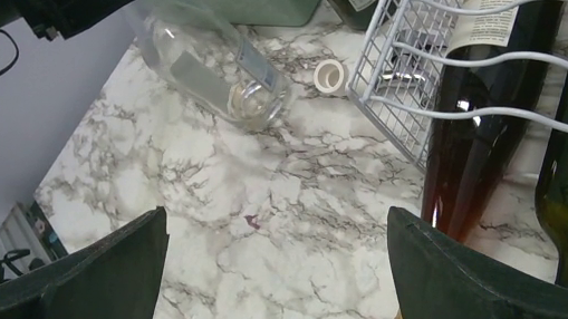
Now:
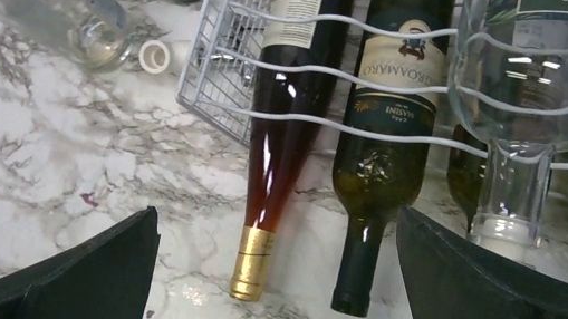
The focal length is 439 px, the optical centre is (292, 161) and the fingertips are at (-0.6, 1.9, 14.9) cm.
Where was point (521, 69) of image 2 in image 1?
out of view
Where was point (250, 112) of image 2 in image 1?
[430, 112]
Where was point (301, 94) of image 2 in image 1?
[495, 99]
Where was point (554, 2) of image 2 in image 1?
out of view
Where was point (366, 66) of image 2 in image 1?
out of view
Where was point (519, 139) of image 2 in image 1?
out of view
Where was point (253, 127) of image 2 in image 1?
[431, 148]
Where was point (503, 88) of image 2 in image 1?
out of view
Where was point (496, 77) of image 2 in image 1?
out of view
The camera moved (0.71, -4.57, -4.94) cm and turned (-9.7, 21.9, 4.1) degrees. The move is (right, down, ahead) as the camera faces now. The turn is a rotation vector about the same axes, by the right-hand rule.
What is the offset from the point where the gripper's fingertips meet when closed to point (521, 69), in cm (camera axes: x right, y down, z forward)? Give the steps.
Same point in image 1: out of view, so can't triangulate
Depth ≈ 22.2 cm
Right of the camera = (x − centre x) × depth / focal length = (521 − 292) × 22.2 / 439 = 11.6 cm
Down from the camera = (y − centre y) × depth / focal length = (69 − 161) × 22.2 / 439 = -4.7 cm
From the fingertips = (right, down, depth) − fingertips = (11.6, -4.7, 22.2) − (-0.6, 1.9, 14.9) = (12.2, -6.6, 7.3) cm
If I closed now, would that point be between the fingertips? no
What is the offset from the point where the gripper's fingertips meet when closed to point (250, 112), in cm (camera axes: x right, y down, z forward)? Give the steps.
Same point in image 1: (430, 112)
Lens distortion: small
With the camera's turn undone = (430, 112) rotated by (9.7, -21.9, -4.1) degrees = (253, 34)
Shift in y = 34 − 112 = -78 px
Pixels from centre = 34 − 161 = -127 px
Depth = (focal length × move down − pixels from centre × move ahead) / shift = (439 × (-4.57) − (-127) × (-4.94)) / (-78) = (-2006.23 − 627.38) / (-78) = -2633.61 / (-78) = 33.8 cm
Right of the camera = (x − centre x) × depth / focal length = (250 − 292) × 33.8 / 439 = -3.2 cm
Down from the camera = (y − centre y) × depth / focal length = (112 − 161) × 33.8 / 439 = -3.8 cm
From the fingertips = (right, down, depth) − fingertips = (-3.2, -3.8, 33.8) − (-0.6, 1.9, 14.9) = (-2.6, -5.7, 18.9) cm
If I closed now, would that point be between the fingertips? no
